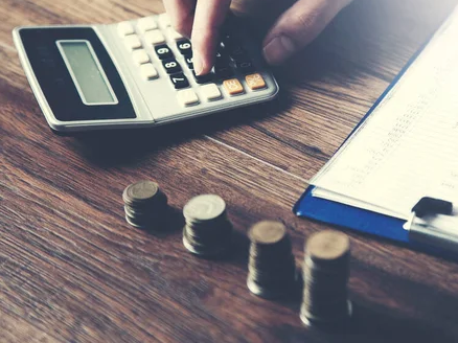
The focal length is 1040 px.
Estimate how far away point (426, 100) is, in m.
0.617
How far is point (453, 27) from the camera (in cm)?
67.9
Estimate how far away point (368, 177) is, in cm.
56.5
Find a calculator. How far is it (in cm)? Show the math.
Pixel: (137, 74)
Edges: (24, 70), (273, 76)
Size in pixels = sqrt((273 - 24)^2 + (76 - 70)^2) = 249 px
Real size ≈ 15.1 cm
Depth = focal length * real size / size in pixels = 1040 * 15.1 / 249 = 63.1 cm
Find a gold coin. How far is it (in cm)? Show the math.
Pixel: (327, 245)
Edges: (305, 247), (349, 244)
Size in pixels = sqrt((349 - 305)^2 + (247 - 244)^2) = 44 px
Real size ≈ 2.0 cm
Depth = focal length * real size / size in pixels = 1040 * 2.0 / 44 = 47.3 cm
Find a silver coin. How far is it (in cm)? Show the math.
Pixel: (204, 208)
Edges: (183, 212), (224, 203)
Size in pixels = sqrt((224 - 183)^2 + (212 - 203)^2) = 42 px
Real size ≈ 2.1 cm
Depth = focal length * real size / size in pixels = 1040 * 2.1 / 42 = 52.0 cm
